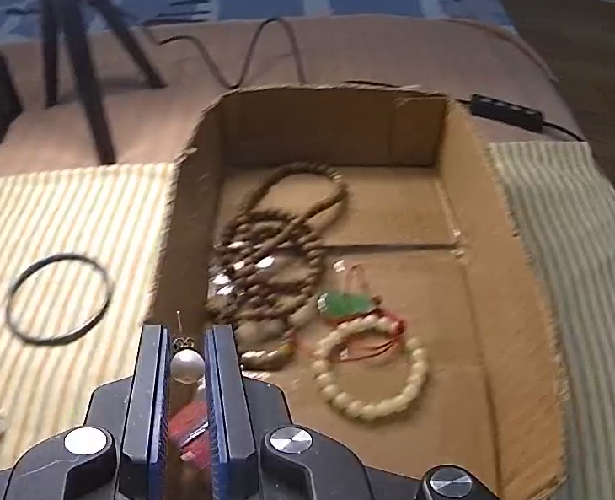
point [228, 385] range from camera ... 9.7 cm
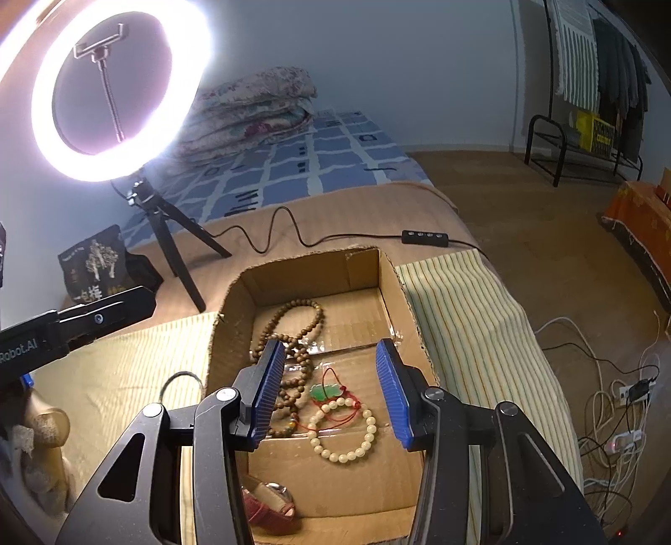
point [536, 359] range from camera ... 20.7 cm
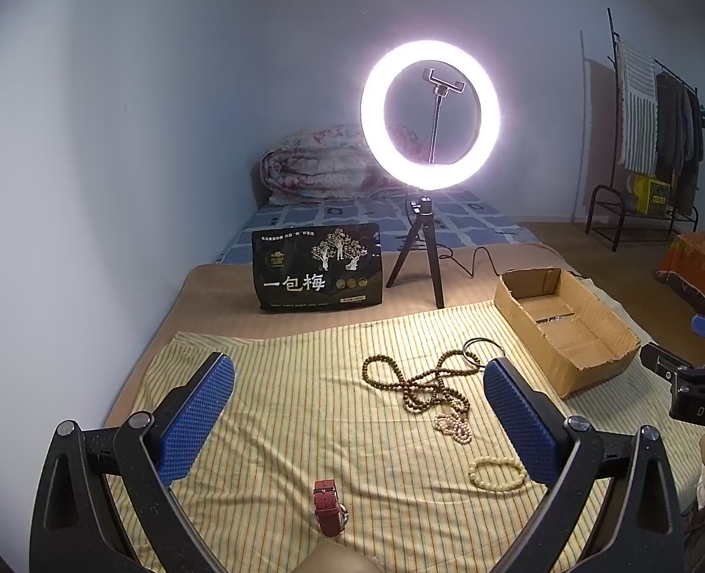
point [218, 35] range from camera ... 68.2 cm
